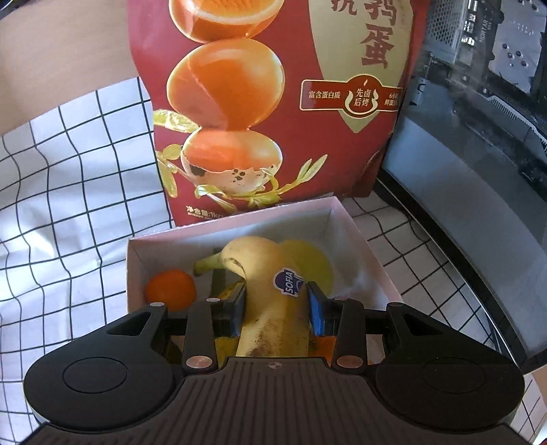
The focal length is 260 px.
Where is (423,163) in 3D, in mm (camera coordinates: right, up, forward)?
(180, 74, 264)

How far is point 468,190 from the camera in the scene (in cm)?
21.4

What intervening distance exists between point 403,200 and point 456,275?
123 mm

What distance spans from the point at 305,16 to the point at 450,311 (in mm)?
317

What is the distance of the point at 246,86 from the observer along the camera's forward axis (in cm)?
16.1

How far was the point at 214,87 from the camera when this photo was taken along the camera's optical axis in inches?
6.23

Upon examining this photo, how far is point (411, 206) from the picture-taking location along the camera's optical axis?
29.2 cm

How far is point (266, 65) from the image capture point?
0.152 meters

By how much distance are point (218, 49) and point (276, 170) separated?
4.43 inches

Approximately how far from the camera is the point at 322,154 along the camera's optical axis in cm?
22.0

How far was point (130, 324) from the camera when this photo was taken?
0.072m

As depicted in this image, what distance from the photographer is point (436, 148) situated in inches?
9.40

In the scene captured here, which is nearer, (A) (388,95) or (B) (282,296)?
(B) (282,296)

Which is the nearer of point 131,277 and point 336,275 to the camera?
point 131,277

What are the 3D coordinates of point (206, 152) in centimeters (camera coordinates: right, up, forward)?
(-5.5, 5.9, 19.6)

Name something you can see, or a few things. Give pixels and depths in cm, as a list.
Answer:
- red snack bag (274,103): 17.4 cm
- small orange (170,289): 19.5 cm
- yellow-green fruit (316,267): 20.2 cm
- banana (270,291): 12.2 cm
- pink box (362,246): 20.7 cm

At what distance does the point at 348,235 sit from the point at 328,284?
5.0cm

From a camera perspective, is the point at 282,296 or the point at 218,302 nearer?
the point at 218,302
